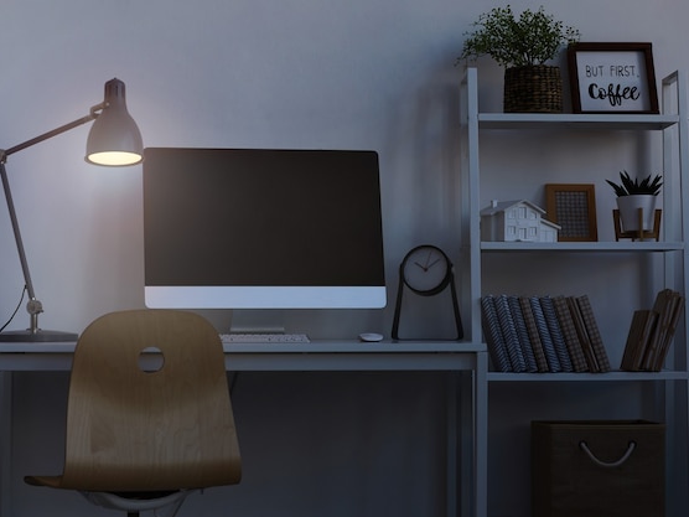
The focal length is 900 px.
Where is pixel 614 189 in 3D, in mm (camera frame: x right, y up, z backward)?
(919, 237, -3056)

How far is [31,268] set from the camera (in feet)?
10.0

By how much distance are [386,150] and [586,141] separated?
72 cm

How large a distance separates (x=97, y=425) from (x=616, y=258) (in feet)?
6.29

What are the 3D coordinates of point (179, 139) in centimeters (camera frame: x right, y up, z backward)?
(-57, 41, -311)

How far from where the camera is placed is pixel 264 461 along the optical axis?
3.07 m

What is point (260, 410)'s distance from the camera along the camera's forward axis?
3.09 metres

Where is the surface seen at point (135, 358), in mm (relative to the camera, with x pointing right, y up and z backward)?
(-495, -238, -2122)

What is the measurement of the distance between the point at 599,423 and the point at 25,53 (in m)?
2.32

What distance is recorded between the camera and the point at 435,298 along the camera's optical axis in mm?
3125

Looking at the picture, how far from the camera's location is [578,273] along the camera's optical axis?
3.16 meters

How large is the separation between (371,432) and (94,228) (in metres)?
1.18

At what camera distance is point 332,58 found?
316 centimetres

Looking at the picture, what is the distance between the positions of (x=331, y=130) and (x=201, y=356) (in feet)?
4.03

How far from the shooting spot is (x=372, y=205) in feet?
9.63

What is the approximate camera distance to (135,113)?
10.2 feet

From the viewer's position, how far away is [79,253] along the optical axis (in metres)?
3.07

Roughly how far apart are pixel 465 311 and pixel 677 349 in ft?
2.48
